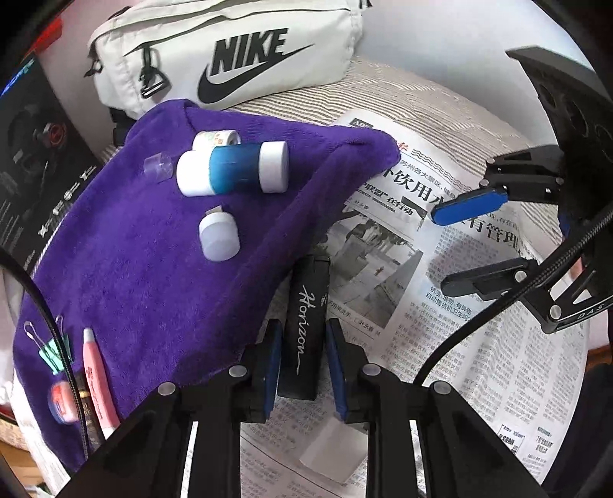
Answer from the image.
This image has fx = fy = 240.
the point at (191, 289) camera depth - 13.5 cm
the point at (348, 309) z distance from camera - 13.2 cm
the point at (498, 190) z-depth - 11.1 cm
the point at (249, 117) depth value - 15.7 cm
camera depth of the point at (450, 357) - 11.2 cm
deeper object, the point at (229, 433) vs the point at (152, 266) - The point at (152, 266)
